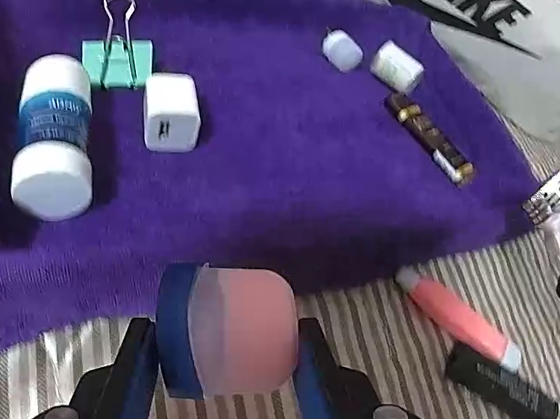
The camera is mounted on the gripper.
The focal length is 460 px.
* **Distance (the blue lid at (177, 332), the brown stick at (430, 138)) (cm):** 24.3
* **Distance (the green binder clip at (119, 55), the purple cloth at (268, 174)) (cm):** 11.0
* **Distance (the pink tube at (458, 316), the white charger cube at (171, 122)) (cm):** 17.6
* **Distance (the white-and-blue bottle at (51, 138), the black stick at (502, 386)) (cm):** 24.4
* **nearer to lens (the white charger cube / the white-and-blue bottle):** white-and-blue bottle
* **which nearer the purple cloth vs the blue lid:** blue lid
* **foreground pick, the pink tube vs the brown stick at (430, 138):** pink tube
